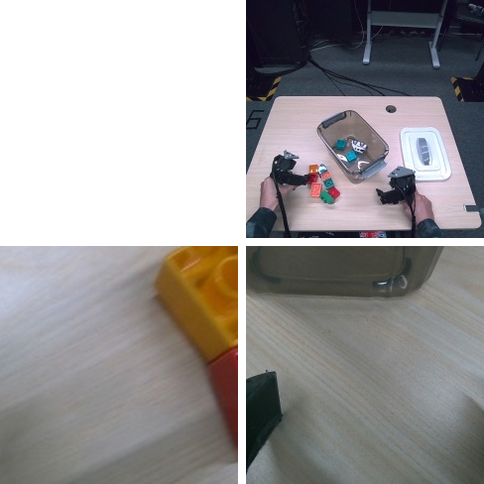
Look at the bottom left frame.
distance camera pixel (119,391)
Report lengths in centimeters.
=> 11.9 centimeters
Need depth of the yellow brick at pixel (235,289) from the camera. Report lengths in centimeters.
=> 11.4 centimeters
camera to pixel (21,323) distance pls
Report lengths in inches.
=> 4.8 inches
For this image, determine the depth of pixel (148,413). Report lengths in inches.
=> 4.7 inches
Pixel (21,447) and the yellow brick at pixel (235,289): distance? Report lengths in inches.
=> 3.2 inches
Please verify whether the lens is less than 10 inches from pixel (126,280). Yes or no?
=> yes
